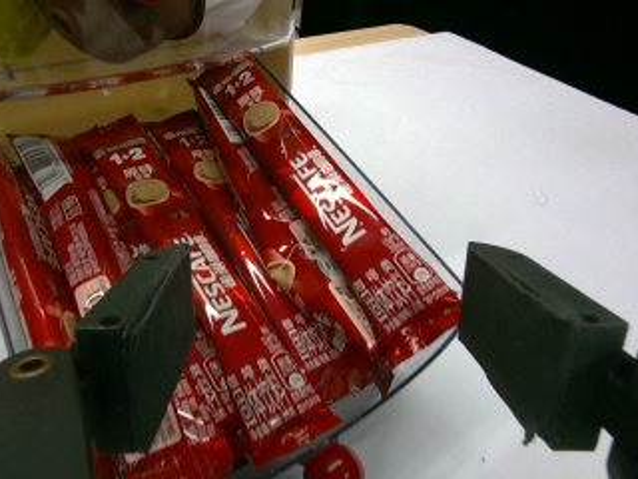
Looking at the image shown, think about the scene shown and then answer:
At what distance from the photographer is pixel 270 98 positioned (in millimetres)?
168

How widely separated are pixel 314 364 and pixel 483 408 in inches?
3.28

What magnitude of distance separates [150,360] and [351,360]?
3.13 inches

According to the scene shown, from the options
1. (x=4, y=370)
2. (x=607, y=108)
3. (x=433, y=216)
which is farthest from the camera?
(x=607, y=108)

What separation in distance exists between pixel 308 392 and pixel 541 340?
7.0 cm

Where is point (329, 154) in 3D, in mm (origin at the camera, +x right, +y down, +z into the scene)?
(4, -31, 158)

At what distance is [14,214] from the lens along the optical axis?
0.13 metres

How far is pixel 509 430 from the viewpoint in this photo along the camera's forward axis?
17.2 centimetres

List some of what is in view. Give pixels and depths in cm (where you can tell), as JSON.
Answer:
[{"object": "small red knob", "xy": [331, 466]}, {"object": "clear plastic drawer", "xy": [433, 354]}, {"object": "white barcode panel", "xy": [42, 166], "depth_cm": 15.1}]

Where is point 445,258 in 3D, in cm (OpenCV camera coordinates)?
(6.8, 1.0, 23.9)

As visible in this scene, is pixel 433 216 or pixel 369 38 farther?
pixel 369 38

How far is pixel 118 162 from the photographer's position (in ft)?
0.53

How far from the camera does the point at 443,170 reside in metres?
0.30

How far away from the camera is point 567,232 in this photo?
26.5 centimetres

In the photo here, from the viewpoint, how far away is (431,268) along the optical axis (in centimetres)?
13.5

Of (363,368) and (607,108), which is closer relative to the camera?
(363,368)

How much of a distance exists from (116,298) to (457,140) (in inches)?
12.22

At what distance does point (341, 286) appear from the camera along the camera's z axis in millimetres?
139
